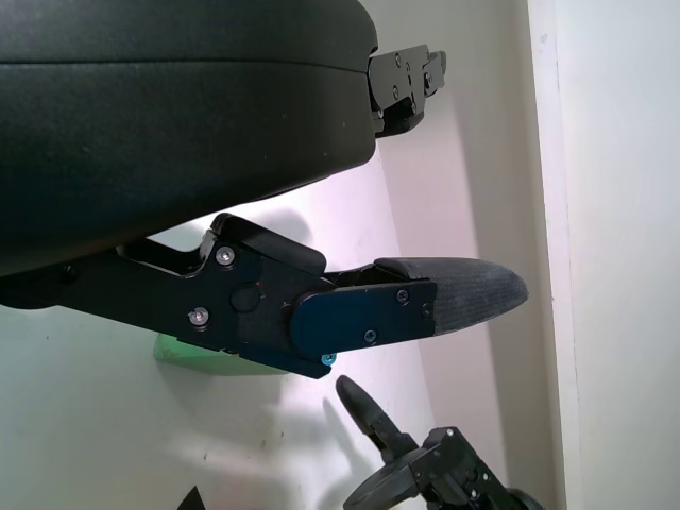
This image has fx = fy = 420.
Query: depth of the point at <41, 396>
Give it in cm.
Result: 10.0 cm
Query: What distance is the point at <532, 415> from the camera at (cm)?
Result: 40.8 cm
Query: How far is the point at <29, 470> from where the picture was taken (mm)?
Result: 95 mm
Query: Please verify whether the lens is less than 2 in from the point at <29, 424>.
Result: No
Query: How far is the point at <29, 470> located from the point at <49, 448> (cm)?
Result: 0.5 cm
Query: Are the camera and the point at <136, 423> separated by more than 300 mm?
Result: No
